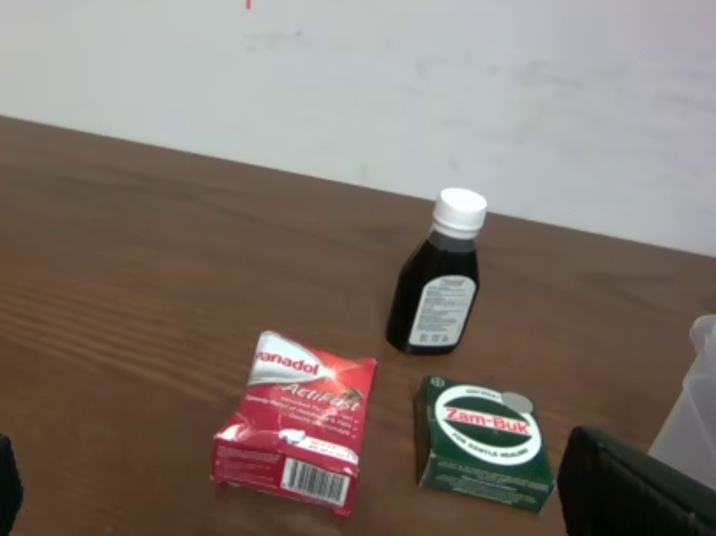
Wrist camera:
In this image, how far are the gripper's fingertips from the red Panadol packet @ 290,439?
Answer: 7.1in
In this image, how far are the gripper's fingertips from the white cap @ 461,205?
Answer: 10.7in
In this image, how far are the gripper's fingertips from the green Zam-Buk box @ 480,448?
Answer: 9.0in
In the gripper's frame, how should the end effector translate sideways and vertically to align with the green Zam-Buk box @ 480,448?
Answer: 4.1in to the right, then 5.6in down
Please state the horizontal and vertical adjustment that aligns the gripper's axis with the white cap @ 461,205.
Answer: 4.2in to the right, then 1.9in down
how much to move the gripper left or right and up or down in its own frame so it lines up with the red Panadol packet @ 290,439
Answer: 0.3in to the right, then 4.8in down
